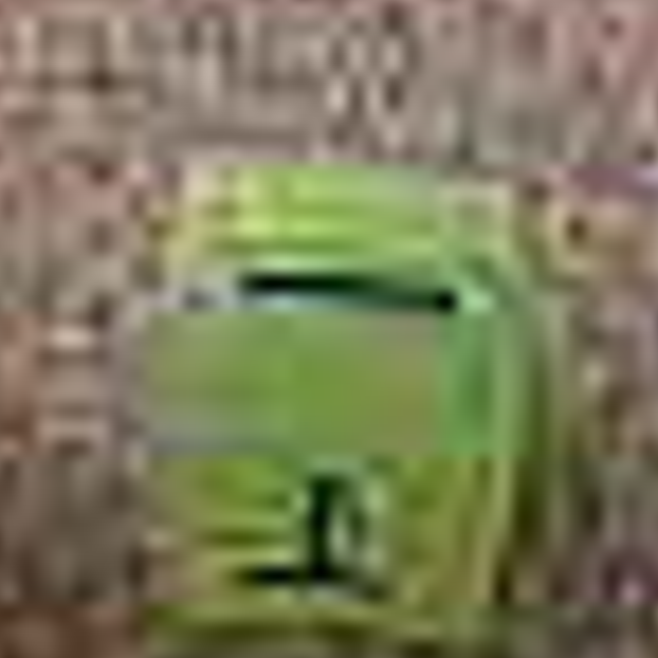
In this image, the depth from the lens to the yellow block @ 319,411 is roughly 17.1 cm.
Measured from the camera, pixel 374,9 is 25.9 cm away.
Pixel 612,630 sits 20.1 cm from the camera.
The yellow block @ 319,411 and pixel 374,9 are 10.1 cm apart.
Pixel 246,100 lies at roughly 24.7 cm from the camera.
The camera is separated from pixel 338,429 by 17.0 cm.
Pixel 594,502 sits 21.1 cm from the camera.
